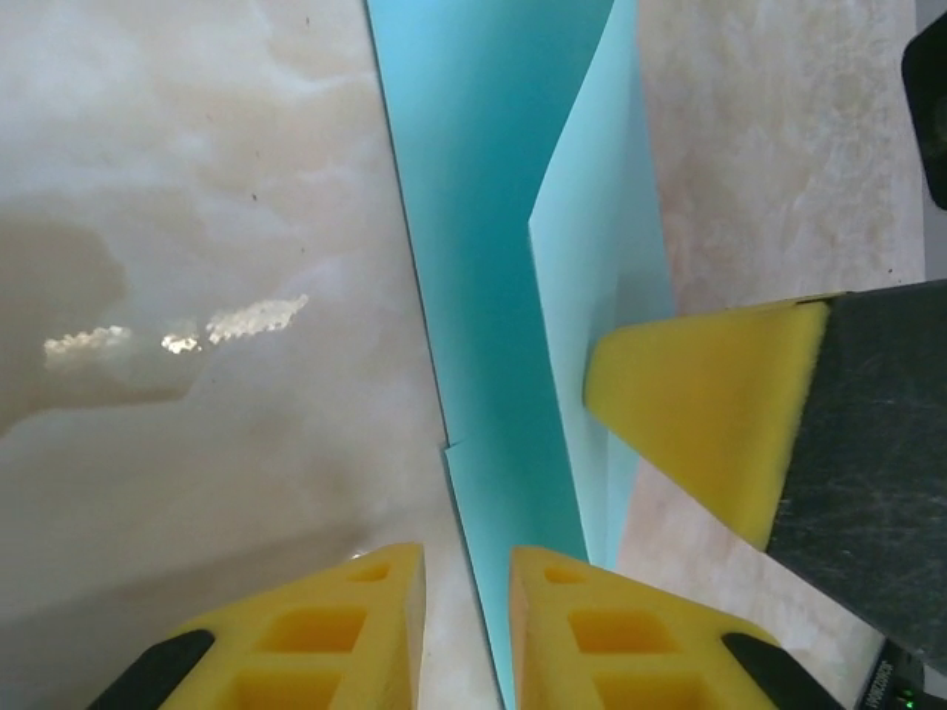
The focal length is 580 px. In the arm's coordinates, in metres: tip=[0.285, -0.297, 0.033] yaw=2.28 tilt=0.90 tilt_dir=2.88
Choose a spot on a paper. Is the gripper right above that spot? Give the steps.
Paper: at (505, 392)
Where the gripper would land: (397, 547)
Error right in the picture ≈ 0.013 m
Error up in the picture ≈ 0.029 m
Picture right, in the arm's axes = (cos(yaw), sin(yaw)) = (cos(2.28), sin(2.28)) = (-0.651, 0.759)
Picture up, in the arm's axes = (-sin(yaw), cos(yaw)) = (-0.759, -0.651)
Move = error right × picture right + error up × picture up = 0.013 × (-0.651, 0.759) + 0.029 × (-0.759, -0.651) = (-0.030, -0.009) m
Goal = tip + move = (0.285, -0.297) + (-0.030, -0.009) = (0.255, -0.306) m
Distance to move = √((-0.030)² + (-0.009)²) = 0.031 m
Lined up (within 0.02 m)? 0.031 ≥ 0.02, so no
